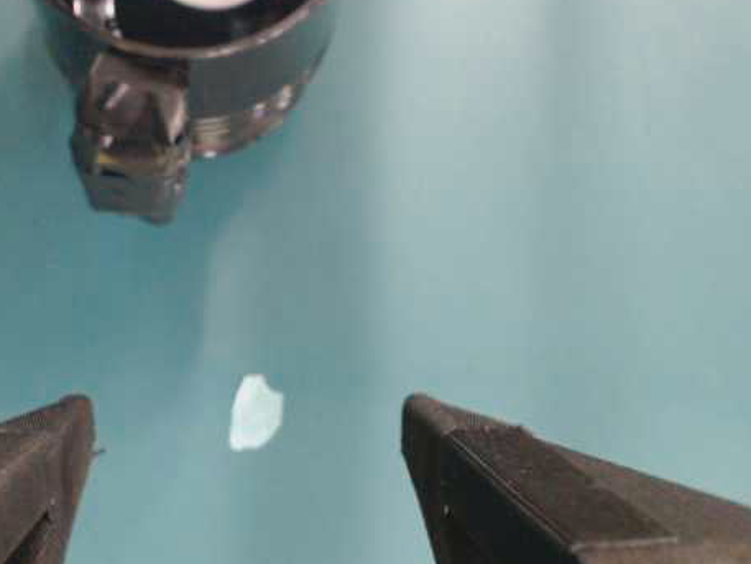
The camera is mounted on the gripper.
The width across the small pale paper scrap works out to 0.5 inches.
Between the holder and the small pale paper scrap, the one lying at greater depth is the small pale paper scrap.
